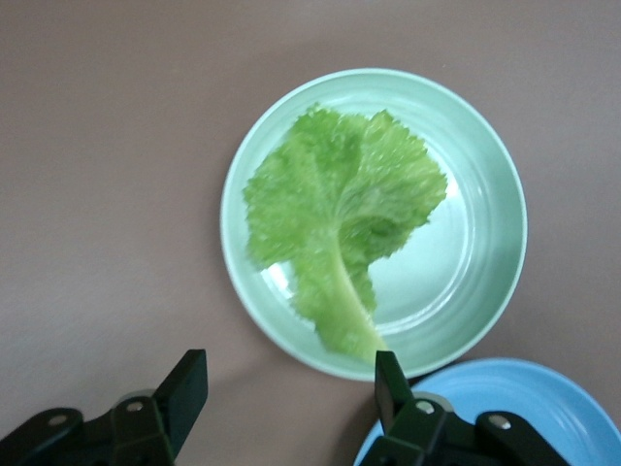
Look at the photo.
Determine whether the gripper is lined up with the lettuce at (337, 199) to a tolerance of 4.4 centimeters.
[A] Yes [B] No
[B]
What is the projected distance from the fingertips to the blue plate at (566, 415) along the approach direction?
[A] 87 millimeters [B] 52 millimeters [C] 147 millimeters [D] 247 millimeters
[A]
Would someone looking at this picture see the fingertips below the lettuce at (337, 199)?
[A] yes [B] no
[A]
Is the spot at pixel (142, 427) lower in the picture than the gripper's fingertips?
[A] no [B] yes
[B]
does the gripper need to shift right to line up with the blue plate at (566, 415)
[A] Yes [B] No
[A]
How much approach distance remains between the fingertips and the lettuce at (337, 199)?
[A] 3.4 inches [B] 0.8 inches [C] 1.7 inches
[A]
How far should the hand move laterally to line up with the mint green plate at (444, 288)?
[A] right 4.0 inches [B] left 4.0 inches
[A]
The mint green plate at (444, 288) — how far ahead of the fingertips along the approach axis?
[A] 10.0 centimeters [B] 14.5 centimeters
[A]
